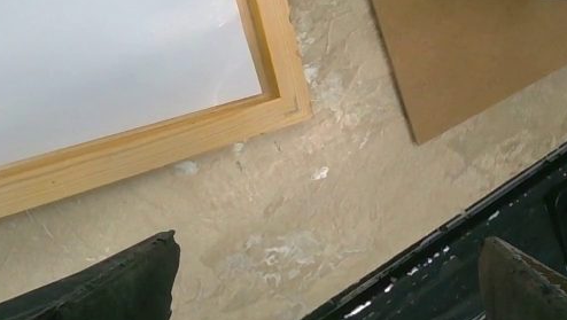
Tell me how far into the scene the surface at (x=62, y=1) sits, measured from the camera.
A. 0.38 m B. 0.22 m
Answer: B
For the surface at (x=558, y=297) and the surface at (x=565, y=80), which is farther from the camera?
A. the surface at (x=565, y=80) B. the surface at (x=558, y=297)
Answer: A
Looking at this photo, what's the depth of the surface at (x=245, y=200)?
A. 0.14 m B. 0.26 m
Answer: B
Looking at this photo, what's the depth of the surface at (x=538, y=173)?
A. 0.17 m B. 0.09 m C. 0.05 m D. 0.32 m
Answer: D
Can you tell how far the surface at (x=189, y=248) is from the camera?
A. 0.15 m B. 0.25 m
Answer: B
